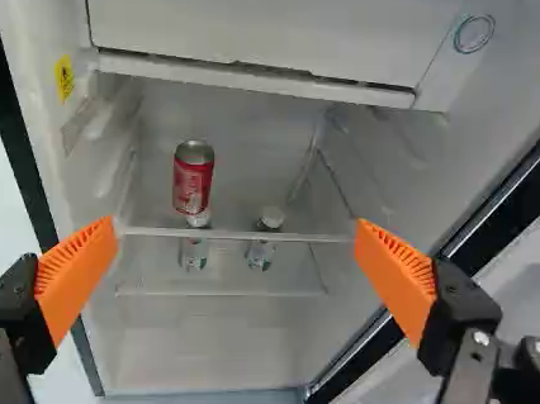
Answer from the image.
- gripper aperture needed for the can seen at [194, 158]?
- Approx. 5.4 centimetres.
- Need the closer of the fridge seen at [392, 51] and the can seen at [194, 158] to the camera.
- The fridge.
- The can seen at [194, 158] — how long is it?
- Approx. 11.8 centimetres.
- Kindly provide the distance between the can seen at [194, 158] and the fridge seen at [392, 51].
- Approx. 26.7 centimetres.
